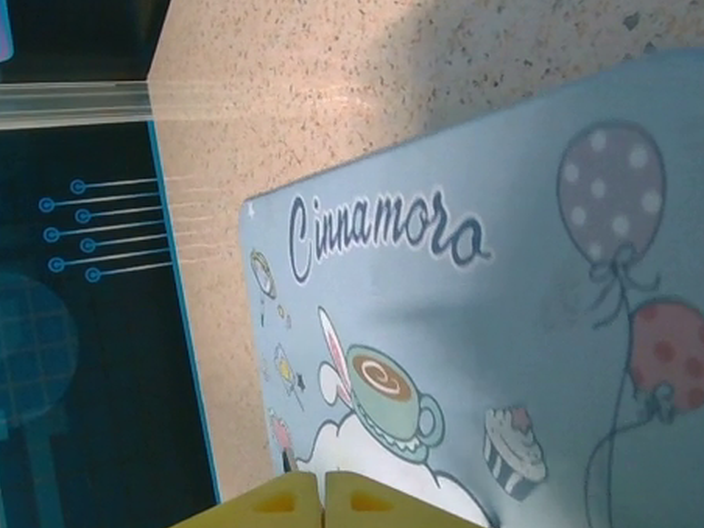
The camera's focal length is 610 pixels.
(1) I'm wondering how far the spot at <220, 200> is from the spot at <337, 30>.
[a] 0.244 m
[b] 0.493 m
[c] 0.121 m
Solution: [a]
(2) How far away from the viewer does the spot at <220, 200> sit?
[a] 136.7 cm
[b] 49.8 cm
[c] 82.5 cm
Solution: [b]
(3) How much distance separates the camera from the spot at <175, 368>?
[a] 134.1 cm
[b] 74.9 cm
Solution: [b]
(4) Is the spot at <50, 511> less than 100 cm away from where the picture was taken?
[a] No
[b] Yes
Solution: [b]
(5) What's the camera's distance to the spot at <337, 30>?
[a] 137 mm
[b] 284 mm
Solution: [b]
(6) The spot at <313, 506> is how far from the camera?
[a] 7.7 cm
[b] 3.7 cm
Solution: [a]
